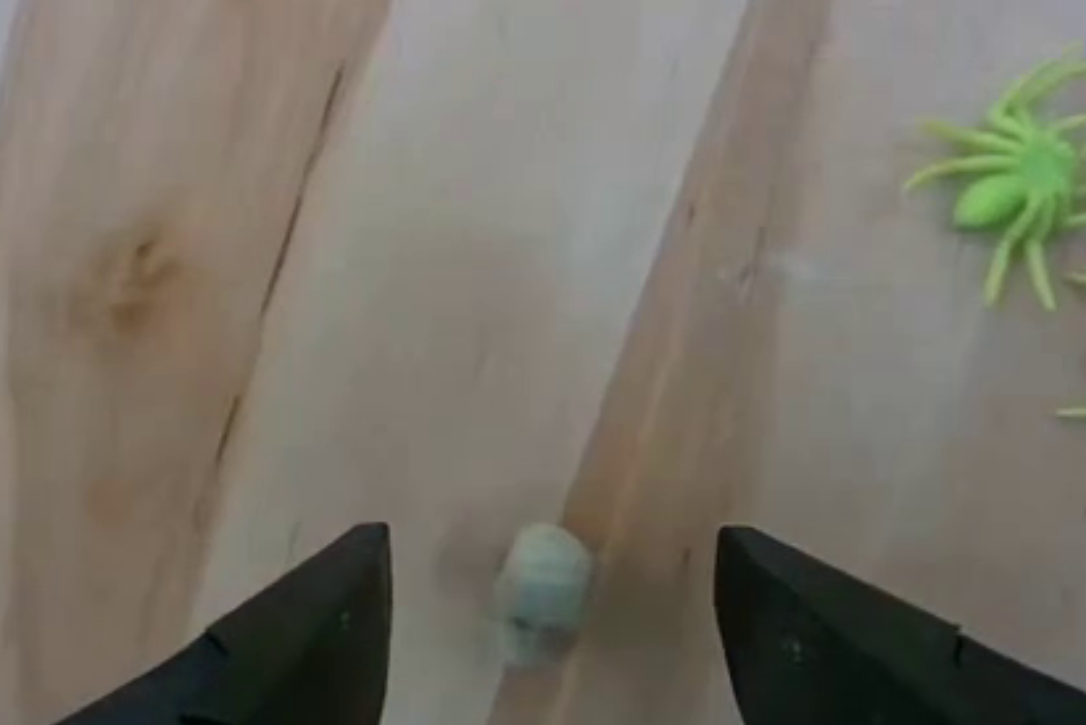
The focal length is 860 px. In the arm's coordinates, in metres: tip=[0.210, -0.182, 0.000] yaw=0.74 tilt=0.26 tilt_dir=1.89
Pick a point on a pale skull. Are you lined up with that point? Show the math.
Pale skull: pixel (544, 591)
Where the gripper would land: (548, 548)
Gap right in the image: about 0.000 m
Gap up in the image: about -0.006 m
Image right, in the arm's axes = (cos(yaw), sin(yaw)) = (cos(0.74), sin(0.74)) = (0.738, 0.674)
Image up, in the arm's axes = (-sin(yaw), cos(yaw)) = (-0.674, 0.738)
Move = gap right * image right + gap up * image up = 0.000 * (0.738, 0.674) + (-0.006) * (-0.674, 0.738) = (0.004, -0.004) m
Goal = tip + move = (0.210, -0.182) + (0.004, -0.004) = (0.214, -0.186) m
Distance to move = sqrt(0.004^2 + (-0.004)^2) = 0.006 m
Lined up (within 0.02 m)? 0.006 < 0.02, so yes
